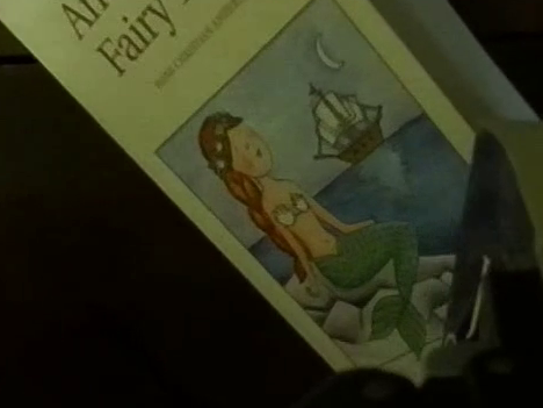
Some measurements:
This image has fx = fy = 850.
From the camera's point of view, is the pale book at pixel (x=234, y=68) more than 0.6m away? no
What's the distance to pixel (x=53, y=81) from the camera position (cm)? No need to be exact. It's 36cm away.
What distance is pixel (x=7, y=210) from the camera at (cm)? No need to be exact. Approximately 41cm.
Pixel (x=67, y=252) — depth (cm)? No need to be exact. About 41cm from the camera.
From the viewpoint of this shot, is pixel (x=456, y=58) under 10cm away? no
